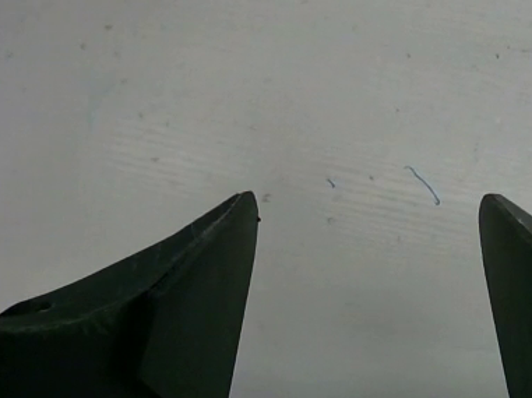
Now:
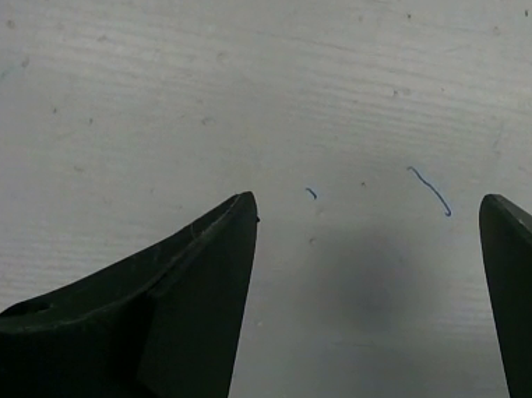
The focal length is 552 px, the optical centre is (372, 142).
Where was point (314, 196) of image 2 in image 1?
[332, 185]
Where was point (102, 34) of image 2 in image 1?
[181, 62]
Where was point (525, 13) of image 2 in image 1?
[497, 56]
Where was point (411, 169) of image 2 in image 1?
[408, 168]
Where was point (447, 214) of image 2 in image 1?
[436, 203]
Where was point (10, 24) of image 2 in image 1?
[116, 54]
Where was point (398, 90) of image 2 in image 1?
[399, 108]
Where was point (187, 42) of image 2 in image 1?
[243, 70]
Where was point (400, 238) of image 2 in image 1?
[398, 220]
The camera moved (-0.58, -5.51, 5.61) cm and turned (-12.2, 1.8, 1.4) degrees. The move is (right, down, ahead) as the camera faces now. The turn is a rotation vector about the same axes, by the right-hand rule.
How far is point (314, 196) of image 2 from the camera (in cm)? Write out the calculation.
Same point in image 1: (332, 185)
Lens distortion: small
With the camera's turn undone = (332, 185) rotated by (12.2, -1.8, -1.4) degrees = (314, 68)
Parallax in y = 68 − 196 = -128 px
Pixels from centre = 68 − 142 = -74 px
Depth = (focal length × move down − pixels from centre × move ahead) / parallax = (552 × (-5.51) − (-74) × 5.61) / (-128) = (-3041.52 − (-415.14)) / (-128) = -2626.38 / (-128) = 20.5 cm
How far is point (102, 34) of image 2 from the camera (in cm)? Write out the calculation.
Same point in image 1: (181, 62)
Lens distortion: small
With the camera's turn undone = (181, 62) rotated by (12.2, -1.8, -1.4) degrees = (146, -60)
Parallax in y = -60 − 34 = -94 px
Pixels from centre = -60 − 142 = -202 px
Depth = (focal length × move down − pixels from centre × move ahead) / parallax = (552 × (-5.51) − (-202) × 5.61) / (-94) = (-3041.52 − (-1133.22)) / (-94) = -1908.3 / (-94) = 20.3 cm
